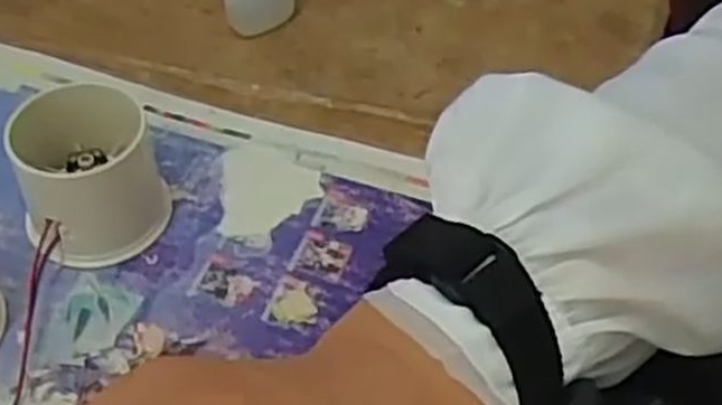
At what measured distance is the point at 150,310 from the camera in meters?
0.34

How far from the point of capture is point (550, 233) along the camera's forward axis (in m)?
0.28

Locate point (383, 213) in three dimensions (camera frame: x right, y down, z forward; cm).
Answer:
(0.9, 0.4, 36.8)

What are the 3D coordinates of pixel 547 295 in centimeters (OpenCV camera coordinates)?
(5.6, 2.8, 27.0)

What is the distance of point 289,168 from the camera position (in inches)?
15.14

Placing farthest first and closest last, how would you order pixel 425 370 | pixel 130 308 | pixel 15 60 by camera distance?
1. pixel 15 60
2. pixel 130 308
3. pixel 425 370

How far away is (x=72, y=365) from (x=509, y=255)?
163mm

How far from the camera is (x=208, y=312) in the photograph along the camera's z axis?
33.7 centimetres

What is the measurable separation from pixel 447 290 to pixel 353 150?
0.14 m

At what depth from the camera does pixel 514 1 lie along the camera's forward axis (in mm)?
460

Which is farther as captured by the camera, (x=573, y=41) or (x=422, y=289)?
(x=573, y=41)

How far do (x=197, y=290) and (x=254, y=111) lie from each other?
103 mm

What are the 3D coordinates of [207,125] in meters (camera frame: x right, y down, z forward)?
(-0.069, -0.035, 0.402)

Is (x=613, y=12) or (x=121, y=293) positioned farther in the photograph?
(x=613, y=12)

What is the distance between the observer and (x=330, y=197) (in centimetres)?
37.3

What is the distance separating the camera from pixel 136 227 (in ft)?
1.15

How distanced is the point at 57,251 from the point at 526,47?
0.24m

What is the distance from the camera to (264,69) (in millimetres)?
431

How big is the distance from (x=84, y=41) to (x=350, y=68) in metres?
0.13

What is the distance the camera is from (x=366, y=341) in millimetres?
254

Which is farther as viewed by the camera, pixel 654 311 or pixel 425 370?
pixel 654 311

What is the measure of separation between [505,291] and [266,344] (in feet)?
0.34

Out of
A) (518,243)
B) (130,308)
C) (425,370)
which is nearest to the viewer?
(425,370)
